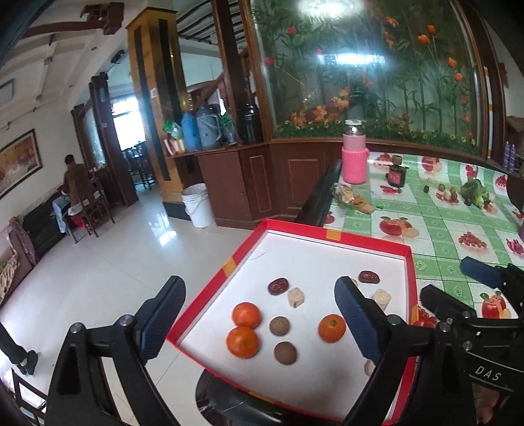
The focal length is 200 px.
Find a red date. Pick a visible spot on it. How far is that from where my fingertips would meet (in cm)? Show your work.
Where the fingertips would meet: at (259, 274), depth ≈ 13.1 cm
Red date: at (278, 286), depth ≈ 24.7 cm
Ahead = object depth - fingertip depth = 24.7 - 13.1 = 11.6 cm
Right of the fingertips ≈ 2.4 cm
Down from the fingertips ≈ 4.7 cm
Distance = √(ahead² + right² + down²) = √(11.6² + 2.4² + 4.7²) = 12.7 cm
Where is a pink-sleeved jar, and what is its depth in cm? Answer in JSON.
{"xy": [354, 161], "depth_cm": 50.4}
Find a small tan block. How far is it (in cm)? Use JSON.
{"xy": [295, 297], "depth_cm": 23.1}
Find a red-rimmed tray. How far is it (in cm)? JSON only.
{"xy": [331, 233], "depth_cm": 31.6}
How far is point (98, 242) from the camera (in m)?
2.045
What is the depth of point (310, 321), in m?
0.212
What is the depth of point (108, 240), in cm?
205.4
